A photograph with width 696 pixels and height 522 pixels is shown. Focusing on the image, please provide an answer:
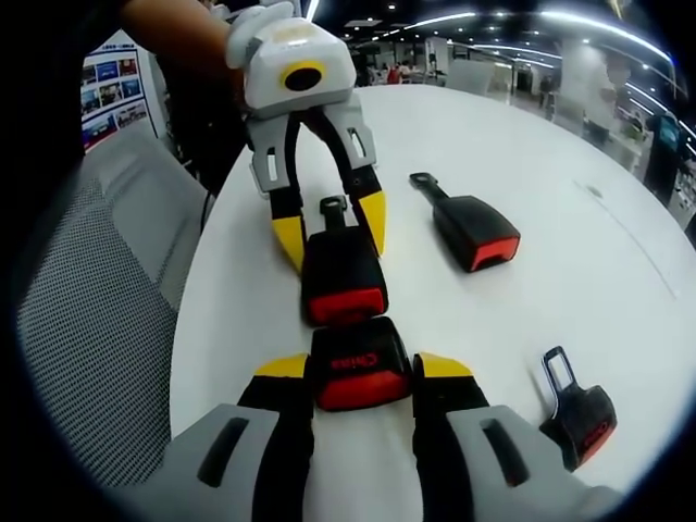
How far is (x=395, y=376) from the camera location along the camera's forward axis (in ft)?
0.314

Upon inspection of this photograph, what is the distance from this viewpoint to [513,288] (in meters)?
0.146

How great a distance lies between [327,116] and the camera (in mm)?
153

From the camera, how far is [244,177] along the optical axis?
0.348 meters

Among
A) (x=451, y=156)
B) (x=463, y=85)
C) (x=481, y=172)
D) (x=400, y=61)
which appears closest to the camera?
(x=481, y=172)

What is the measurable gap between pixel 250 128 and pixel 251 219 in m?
0.128

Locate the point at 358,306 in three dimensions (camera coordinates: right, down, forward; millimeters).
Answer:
(2, 29, 133)

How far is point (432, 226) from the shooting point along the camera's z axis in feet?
0.667

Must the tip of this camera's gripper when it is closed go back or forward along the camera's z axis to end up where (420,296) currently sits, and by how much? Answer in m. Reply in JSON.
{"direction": "forward", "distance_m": 0.029}

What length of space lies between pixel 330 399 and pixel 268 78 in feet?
0.590

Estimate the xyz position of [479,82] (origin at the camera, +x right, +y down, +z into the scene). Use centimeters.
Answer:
(84.8, -119.5, 105.7)

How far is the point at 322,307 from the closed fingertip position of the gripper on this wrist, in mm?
40

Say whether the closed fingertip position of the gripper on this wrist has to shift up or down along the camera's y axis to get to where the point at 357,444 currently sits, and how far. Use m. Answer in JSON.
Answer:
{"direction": "down", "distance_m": 0.038}

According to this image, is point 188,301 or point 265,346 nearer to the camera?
point 265,346

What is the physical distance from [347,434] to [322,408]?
23 mm

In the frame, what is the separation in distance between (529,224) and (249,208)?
1.086 ft

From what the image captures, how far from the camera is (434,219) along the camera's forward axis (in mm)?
203

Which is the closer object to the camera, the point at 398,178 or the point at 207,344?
the point at 207,344

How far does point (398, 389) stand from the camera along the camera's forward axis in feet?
0.309

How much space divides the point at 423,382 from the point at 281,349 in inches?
3.76

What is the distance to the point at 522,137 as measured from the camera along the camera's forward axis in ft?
1.349

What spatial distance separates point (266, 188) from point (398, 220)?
0.123m

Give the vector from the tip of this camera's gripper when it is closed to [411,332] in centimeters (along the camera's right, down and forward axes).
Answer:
(3.2, -1.4, 1.1)

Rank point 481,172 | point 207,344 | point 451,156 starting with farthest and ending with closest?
point 451,156, point 481,172, point 207,344

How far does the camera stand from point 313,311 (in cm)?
13.3

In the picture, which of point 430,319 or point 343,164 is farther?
point 343,164

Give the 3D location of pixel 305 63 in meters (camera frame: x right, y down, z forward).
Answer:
(-0.030, -0.116, 0.099)
